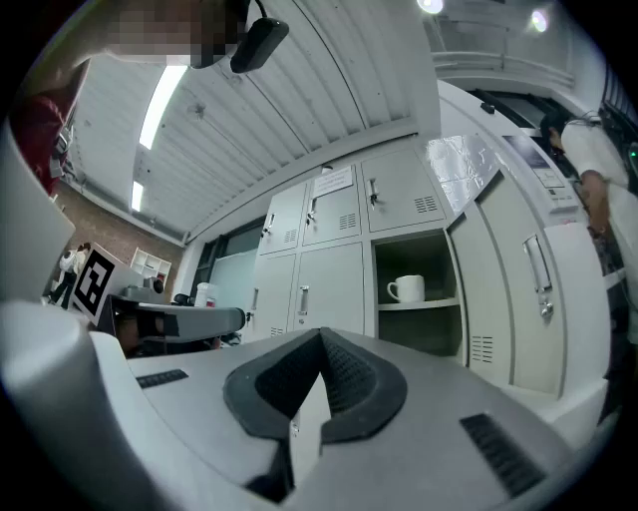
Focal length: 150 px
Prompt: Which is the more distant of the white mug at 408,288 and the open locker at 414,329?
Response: I think the open locker.

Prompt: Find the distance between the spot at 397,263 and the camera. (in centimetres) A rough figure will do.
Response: The camera is 75 cm from the spot at 397,263.

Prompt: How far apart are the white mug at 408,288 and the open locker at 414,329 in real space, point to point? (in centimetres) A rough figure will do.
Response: Around 38 cm, point to point.

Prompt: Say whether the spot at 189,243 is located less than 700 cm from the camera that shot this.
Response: yes

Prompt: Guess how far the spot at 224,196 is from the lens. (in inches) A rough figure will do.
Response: I'd say 97 in.

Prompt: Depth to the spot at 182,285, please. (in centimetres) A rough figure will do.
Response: It's about 305 cm away.

